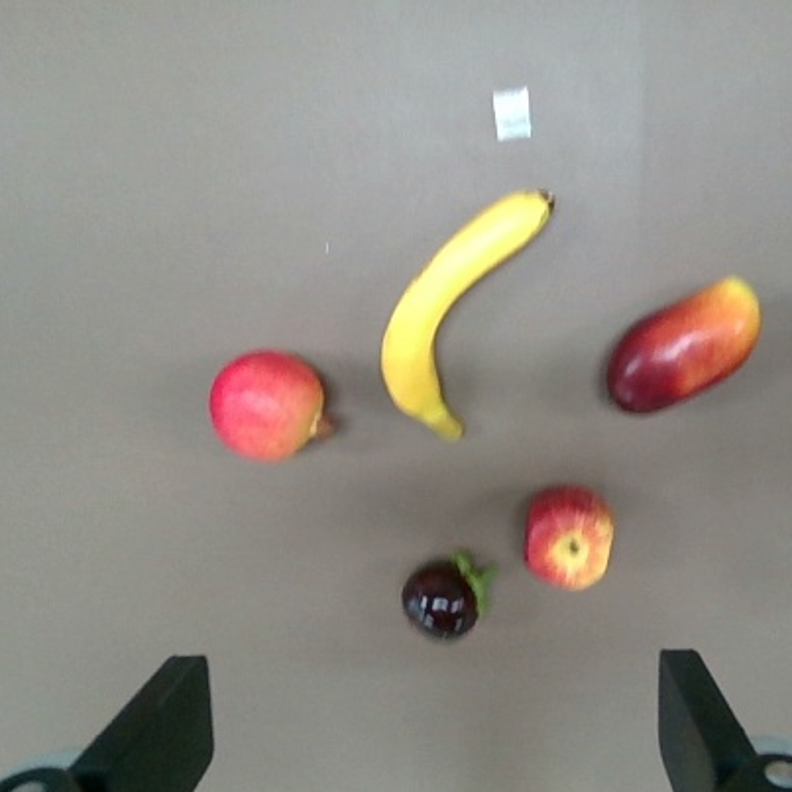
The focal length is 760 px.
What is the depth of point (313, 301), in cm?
56.0
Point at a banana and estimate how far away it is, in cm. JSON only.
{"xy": [496, 234], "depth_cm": 51.5}
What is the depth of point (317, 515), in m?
0.597
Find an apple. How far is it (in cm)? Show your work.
Location: (566, 519)
Endpoints: (568, 486), (568, 588)
Span in the image = 588 − 486 = 102 px
True span ≈ 7.2 cm
Depth = focal length × true span / span in the image = 760 × 7.2 / 102 = 53.6 cm
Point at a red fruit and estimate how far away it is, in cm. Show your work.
Location: (270, 394)
Endpoints: (212, 419), (322, 391)
Span in the image = √((322 − 212)² + (419 − 391)²) = 114 px
True span ≈ 7.6 cm
Depth = focal length × true span / span in the image = 760 × 7.6 / 114 = 50.7 cm
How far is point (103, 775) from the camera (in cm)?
11.3
